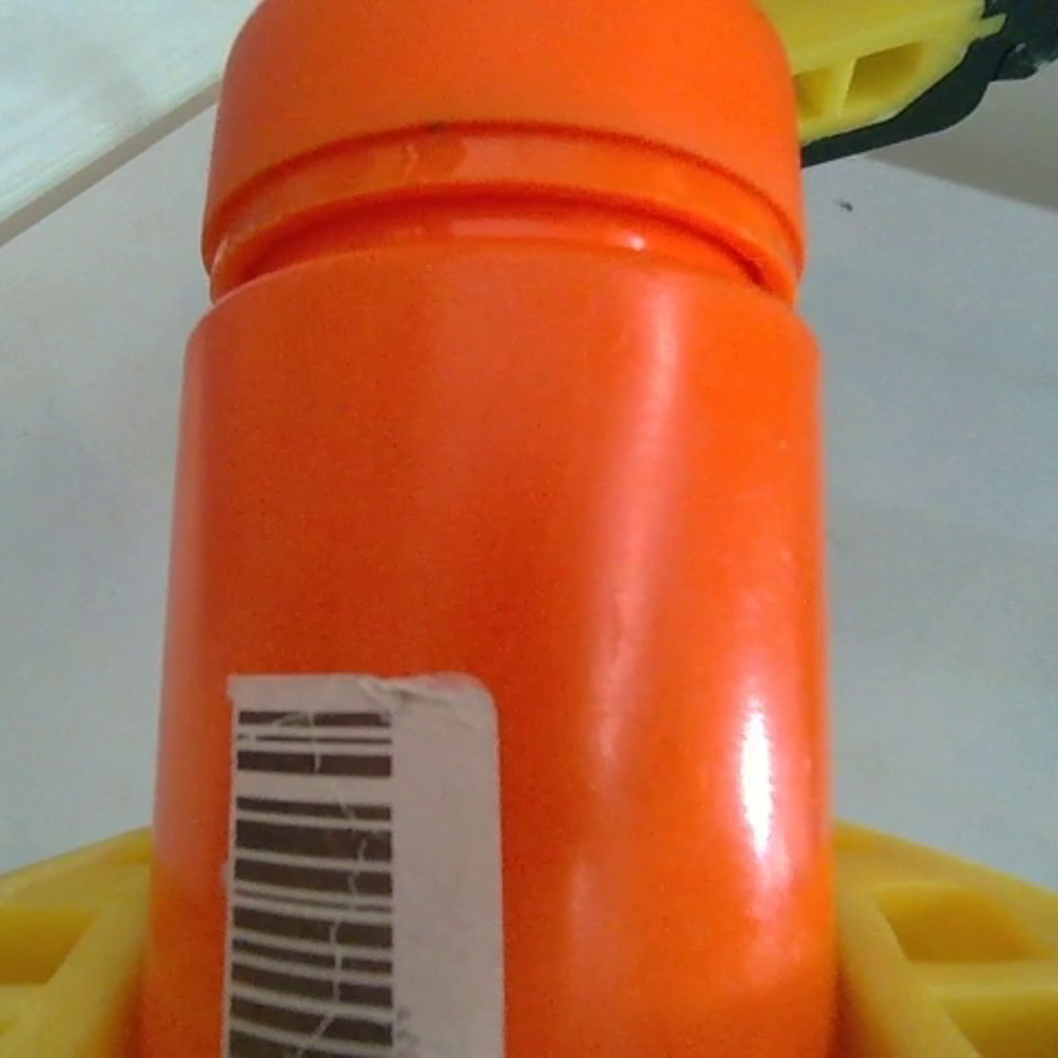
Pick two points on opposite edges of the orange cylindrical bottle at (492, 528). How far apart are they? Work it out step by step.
Real size ≈ 4.7 cm
Edge pixels: (175, 528), (818, 528)
Size in the image = 818 - 175 = 643 px
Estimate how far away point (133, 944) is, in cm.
6.4
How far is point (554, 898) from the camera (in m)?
0.051
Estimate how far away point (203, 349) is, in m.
0.065
